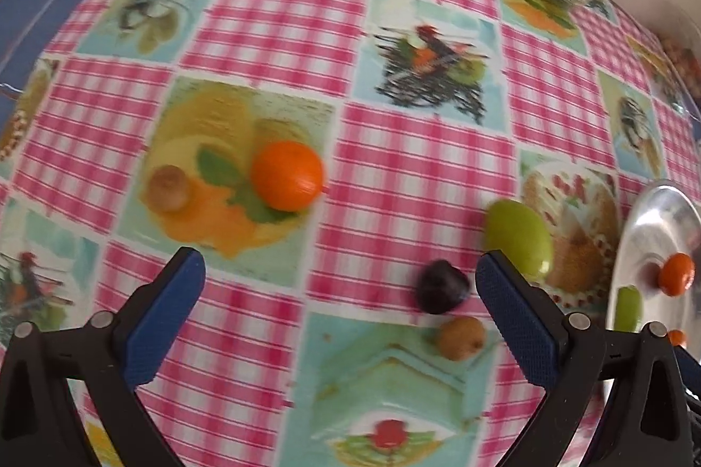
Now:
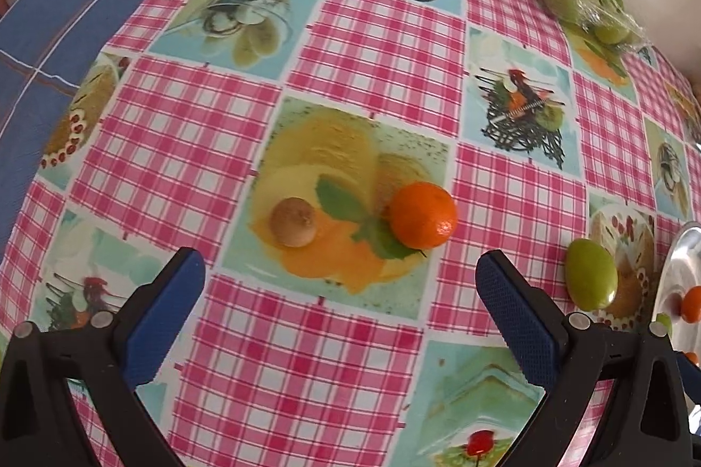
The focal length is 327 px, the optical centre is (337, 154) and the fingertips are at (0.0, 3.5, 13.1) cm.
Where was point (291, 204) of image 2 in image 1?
[161, 171]
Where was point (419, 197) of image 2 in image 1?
[276, 155]
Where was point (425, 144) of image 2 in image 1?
[307, 106]
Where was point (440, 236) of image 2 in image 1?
[301, 196]
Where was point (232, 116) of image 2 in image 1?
[132, 99]
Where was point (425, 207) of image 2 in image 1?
[281, 164]
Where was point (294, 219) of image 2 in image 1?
[162, 183]
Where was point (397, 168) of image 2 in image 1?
[274, 132]
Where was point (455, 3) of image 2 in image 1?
out of view
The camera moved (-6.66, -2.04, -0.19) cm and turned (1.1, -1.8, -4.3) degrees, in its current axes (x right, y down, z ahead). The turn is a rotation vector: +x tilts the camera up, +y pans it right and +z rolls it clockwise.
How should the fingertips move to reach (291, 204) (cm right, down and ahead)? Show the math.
Same point in image 1: (161, 171)
Lens distortion: too large to triangulate
Estimated depth: about 16.1 cm
Right of the camera = (x - centre x) * depth / focal length = (291 - 337) * 16.1 / 327 = -2.3 cm
Down from the camera = (y - centre y) * depth / focal length = (204 - 154) * 16.1 / 327 = 2.5 cm
Offset = (right, down, depth) - fingertips = (-2.3, 2.5, 16.1) - (0.0, 3.5, 13.1) = (-2.3, -1.0, 3.0) cm
Between the fingers? no
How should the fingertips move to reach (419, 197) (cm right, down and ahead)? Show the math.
Same point in image 1: (276, 155)
Lens distortion: small
With the camera's turn undone = (276, 155) rotated by (-1.1, 1.8, 4.3) degrees = (286, 157)
Parallax in x = 286 - 419 = -133 px
Pixels from centre = 286 - 337 = -51 px
Depth = (focal length * move right - pixels from centre * move ahead) / parallax = (327 * (-6.66) - (-51) * (-0.19)) / (-133) = (-2177.82 - 9.69) / (-133) = -2187.51 / (-133) = 16.4 cm
Right of the camera = (x - centre x) * depth / focal length = (419 - 337) * 16.4 / 327 = 4.1 cm
Down from the camera = (y - centre y) * depth / focal length = (197 - 154) * 16.4 / 327 = 2.2 cm
Offset = (right, down, depth) - fingertips = (4.1, 2.2, 16.4) - (0.0, 3.5, 13.1) = (4.1, -1.3, 3.3) cm
Between the fingers? no
